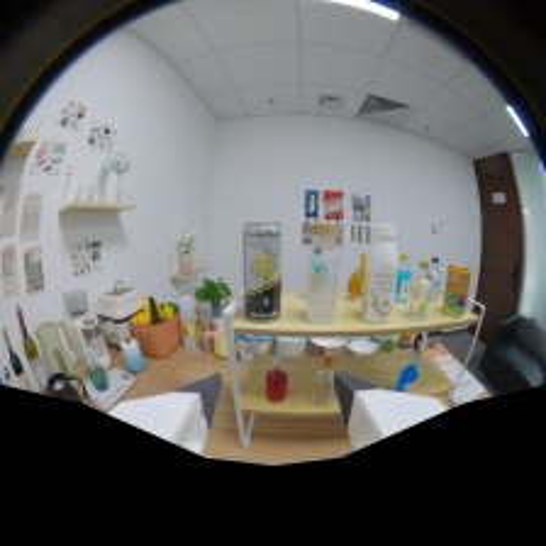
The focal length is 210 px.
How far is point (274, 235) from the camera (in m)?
0.284
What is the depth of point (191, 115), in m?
1.312
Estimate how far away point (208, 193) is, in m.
1.955
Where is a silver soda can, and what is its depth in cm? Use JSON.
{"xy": [259, 240], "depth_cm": 28.1}
